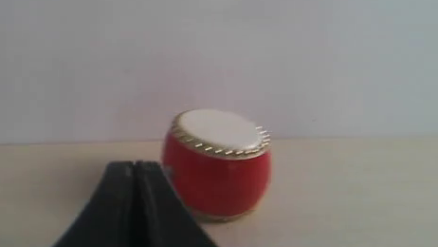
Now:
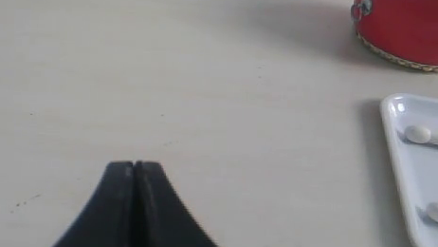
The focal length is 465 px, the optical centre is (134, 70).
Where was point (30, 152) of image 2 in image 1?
out of view
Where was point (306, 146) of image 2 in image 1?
out of view
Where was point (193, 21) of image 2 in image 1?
[28, 204]
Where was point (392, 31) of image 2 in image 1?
[191, 193]
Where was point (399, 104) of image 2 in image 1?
out of view
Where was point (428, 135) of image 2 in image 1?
out of view
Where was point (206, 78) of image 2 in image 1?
out of view
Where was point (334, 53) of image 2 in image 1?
hidden
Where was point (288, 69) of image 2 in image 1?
hidden
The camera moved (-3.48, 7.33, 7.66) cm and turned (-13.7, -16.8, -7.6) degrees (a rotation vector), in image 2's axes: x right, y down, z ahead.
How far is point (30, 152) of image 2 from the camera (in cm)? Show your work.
In image 1: out of view, so can't triangulate
Depth by eye ≈ 36.8 cm
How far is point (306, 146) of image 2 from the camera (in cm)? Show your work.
In image 1: out of view, so can't triangulate
Depth by eye ≈ 38.7 cm
